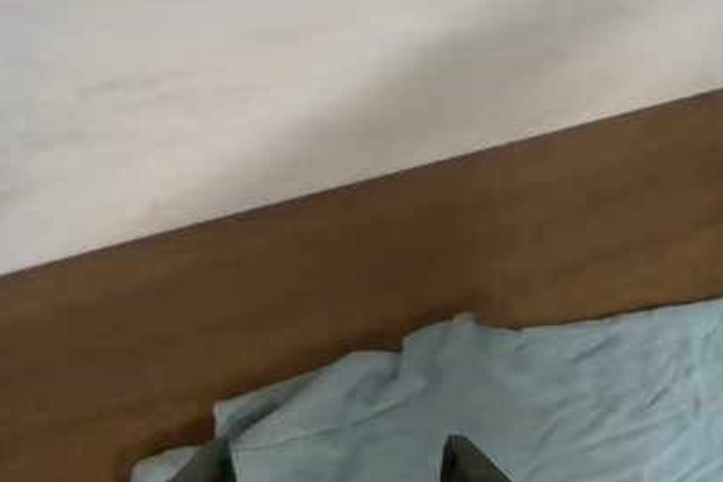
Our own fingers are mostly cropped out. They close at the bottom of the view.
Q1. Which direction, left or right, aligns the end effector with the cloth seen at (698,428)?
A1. right

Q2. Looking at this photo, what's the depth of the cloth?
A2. 14.7 inches

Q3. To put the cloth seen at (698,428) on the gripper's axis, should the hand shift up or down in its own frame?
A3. down

